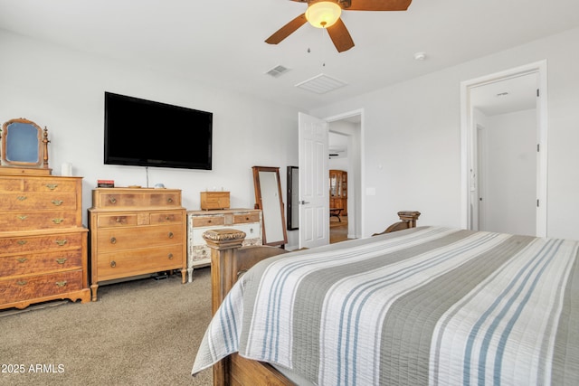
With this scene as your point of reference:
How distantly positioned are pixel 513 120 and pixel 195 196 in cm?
575

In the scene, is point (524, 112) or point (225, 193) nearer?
point (225, 193)

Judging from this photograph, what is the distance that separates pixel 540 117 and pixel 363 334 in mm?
3327

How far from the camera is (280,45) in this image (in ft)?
9.39

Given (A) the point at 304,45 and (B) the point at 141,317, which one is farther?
(A) the point at 304,45

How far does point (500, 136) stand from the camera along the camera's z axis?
5.21 m

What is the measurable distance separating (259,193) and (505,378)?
3.92m

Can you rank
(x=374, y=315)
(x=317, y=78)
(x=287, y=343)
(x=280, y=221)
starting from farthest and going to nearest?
1. (x=280, y=221)
2. (x=317, y=78)
3. (x=287, y=343)
4. (x=374, y=315)

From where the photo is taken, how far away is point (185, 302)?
2.56m

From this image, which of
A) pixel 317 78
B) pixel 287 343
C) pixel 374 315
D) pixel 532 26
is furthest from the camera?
pixel 317 78

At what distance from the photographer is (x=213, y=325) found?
3.41 feet

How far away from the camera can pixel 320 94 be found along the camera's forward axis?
14.2 ft

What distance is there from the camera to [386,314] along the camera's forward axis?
0.70 m

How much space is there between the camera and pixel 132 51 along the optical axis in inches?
118

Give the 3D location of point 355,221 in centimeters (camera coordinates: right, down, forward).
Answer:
(146, 62, 602)

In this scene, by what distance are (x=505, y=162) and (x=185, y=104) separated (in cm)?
567

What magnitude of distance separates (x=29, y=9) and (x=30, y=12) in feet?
0.15

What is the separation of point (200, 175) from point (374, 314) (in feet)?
11.4

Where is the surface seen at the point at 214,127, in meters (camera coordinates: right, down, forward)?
(-1.08, -0.95, 3.99)

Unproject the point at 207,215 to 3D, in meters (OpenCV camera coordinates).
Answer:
(-1.00, 0.28, 3.36)

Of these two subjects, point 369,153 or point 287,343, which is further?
point 369,153

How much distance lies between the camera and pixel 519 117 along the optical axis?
197 inches

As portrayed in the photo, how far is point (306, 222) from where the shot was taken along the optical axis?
4.39 m
